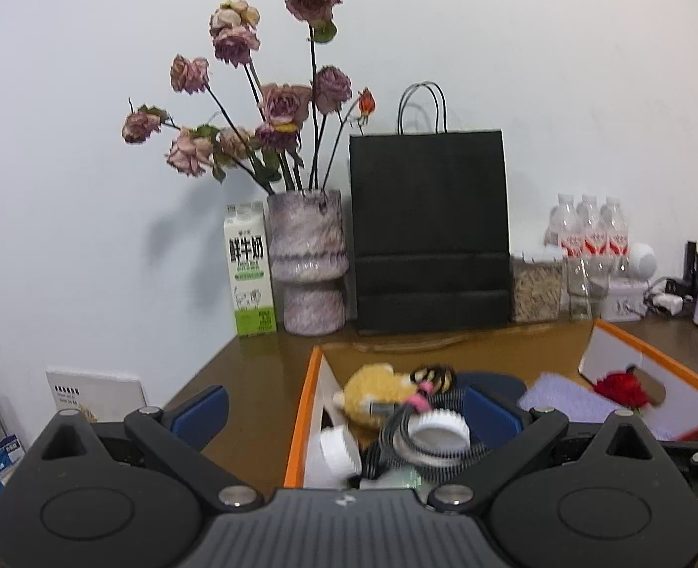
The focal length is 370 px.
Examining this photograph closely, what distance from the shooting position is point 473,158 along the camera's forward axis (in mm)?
546

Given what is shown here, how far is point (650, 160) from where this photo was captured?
1.948 feet

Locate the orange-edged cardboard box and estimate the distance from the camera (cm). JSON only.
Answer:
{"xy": [303, 411], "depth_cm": 24.8}

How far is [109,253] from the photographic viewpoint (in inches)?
30.01

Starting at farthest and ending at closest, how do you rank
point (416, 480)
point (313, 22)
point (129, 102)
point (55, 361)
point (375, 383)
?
point (55, 361), point (129, 102), point (313, 22), point (375, 383), point (416, 480)

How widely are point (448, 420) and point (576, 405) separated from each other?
115 mm

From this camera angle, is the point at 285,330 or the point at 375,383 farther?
the point at 285,330

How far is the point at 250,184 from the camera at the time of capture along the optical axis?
0.70 meters

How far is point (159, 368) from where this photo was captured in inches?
31.90

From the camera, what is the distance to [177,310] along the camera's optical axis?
2.532 ft

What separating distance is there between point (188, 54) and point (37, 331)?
91.9cm

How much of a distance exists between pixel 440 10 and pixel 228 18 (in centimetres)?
42.9

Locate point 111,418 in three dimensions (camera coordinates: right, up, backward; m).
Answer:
(-0.689, -0.384, -0.857)

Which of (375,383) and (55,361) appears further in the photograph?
(55,361)

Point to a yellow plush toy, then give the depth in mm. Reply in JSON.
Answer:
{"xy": [375, 386], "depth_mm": 318}

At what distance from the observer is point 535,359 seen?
1.225ft

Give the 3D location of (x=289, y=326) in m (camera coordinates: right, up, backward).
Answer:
(-0.105, -0.075, -0.646)

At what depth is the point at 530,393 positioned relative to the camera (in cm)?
25.9

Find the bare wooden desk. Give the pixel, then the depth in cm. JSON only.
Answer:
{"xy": [251, 391], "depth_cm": 43.6}

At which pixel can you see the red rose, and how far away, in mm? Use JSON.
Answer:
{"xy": [622, 388], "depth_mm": 244}

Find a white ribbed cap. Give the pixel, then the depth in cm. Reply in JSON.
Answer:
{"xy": [439, 431], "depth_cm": 21.8}

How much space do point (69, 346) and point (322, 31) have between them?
1019 mm
